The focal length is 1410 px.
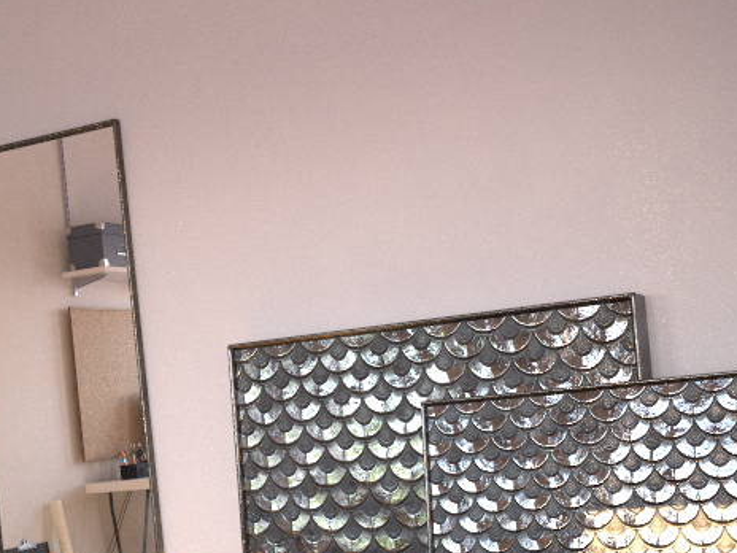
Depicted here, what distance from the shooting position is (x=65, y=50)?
15.3 ft

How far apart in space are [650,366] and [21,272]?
215 cm

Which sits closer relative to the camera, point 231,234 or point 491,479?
point 491,479

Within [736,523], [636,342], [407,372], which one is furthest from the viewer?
[407,372]

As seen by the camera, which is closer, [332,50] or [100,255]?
[332,50]

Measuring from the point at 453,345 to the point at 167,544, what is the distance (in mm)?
1212

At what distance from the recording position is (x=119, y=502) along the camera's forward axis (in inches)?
178

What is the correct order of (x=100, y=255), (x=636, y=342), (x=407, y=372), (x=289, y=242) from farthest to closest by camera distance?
(x=100, y=255) → (x=289, y=242) → (x=407, y=372) → (x=636, y=342)

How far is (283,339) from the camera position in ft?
13.7

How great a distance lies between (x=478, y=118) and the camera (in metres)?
4.02

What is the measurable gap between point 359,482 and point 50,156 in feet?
5.14

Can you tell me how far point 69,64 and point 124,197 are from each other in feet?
1.65

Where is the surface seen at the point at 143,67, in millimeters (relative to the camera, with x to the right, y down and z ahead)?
(-719, -664, 4520)

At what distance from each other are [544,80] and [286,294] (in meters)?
0.99

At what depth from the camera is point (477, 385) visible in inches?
154

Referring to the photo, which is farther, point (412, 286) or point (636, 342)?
point (412, 286)

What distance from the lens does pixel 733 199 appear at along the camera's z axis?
3.71 meters

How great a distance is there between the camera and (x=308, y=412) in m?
4.12

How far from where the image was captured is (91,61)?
4610 millimetres

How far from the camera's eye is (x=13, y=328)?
4.72m

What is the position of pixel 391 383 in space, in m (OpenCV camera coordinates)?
(0.06, 0.31, 4.01)

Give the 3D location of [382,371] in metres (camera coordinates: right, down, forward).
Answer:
(0.04, 0.27, 4.03)

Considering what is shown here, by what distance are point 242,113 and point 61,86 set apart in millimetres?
710
